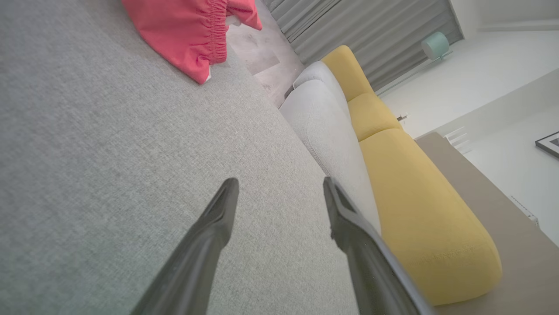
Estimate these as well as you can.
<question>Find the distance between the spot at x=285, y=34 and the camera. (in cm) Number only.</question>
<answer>328.1</answer>
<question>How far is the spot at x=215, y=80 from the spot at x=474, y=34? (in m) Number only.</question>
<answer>4.150</answer>
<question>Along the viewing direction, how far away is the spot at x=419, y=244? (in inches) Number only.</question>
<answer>30.4</answer>
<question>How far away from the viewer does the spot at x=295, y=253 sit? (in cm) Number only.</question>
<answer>22.9</answer>
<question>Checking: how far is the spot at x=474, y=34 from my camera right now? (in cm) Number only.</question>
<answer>280.2</answer>
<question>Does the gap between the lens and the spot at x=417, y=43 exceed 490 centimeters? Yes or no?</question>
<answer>No.</answer>
